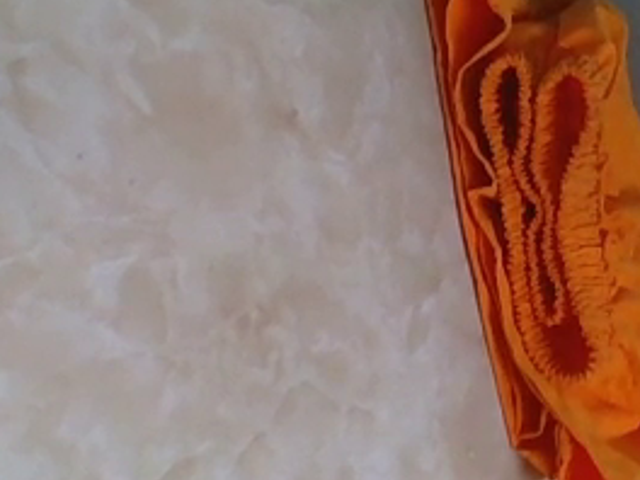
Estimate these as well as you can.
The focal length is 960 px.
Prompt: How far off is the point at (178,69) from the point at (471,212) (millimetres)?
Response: 209

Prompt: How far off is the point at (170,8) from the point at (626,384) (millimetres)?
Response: 276

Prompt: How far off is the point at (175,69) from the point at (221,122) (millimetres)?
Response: 27

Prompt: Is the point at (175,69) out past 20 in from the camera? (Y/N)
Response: N

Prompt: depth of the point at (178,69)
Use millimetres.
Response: 322

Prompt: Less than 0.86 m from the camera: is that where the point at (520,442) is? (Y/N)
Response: Y

